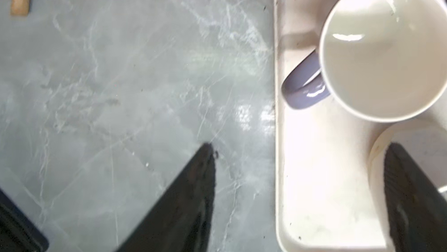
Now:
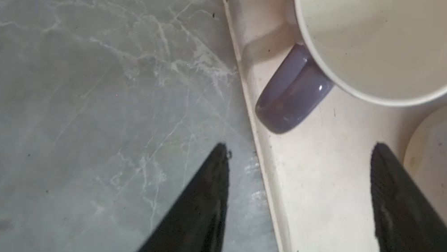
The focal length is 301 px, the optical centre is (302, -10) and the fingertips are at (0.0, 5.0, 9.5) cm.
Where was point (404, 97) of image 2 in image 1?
[373, 115]
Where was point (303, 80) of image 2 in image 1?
[316, 80]
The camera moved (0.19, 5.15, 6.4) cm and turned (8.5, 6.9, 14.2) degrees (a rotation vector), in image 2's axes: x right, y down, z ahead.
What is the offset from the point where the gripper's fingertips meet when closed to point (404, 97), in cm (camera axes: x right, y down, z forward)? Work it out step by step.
In image 1: (373, 115)
Lens distortion: small, but non-square pixels can throw off triangulation
Depth by eye ~ 12.1 cm
Right of the camera ~ 4.1 cm
Down from the camera ~ 4.0 cm
Offset = (right, down, depth) - fingertips = (4.1, 4.0, 12.1) - (0.0, 5.0, 9.5) = (4.1, -1.0, 2.6) cm
Is that point where the fingertips would close? no
